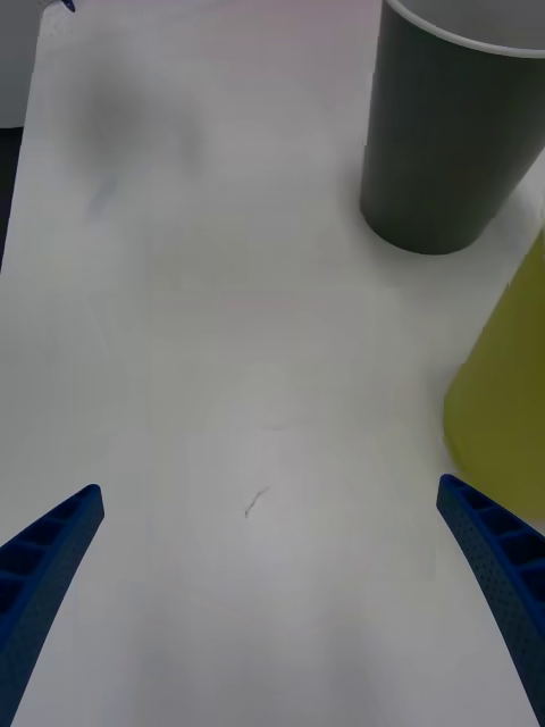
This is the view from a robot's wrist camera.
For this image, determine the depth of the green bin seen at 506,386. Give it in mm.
Maybe 292 millimeters.
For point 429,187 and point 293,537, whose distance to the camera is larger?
Farther: point 429,187
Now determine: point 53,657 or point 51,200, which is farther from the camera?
The farther one is point 51,200.
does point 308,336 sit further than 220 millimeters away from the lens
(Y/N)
Y
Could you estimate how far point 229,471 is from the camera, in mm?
Roughly 381 millimeters from the viewpoint.
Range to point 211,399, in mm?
It's 413 millimeters away.
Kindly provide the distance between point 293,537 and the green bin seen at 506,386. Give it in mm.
Somewhere around 196 millimeters.
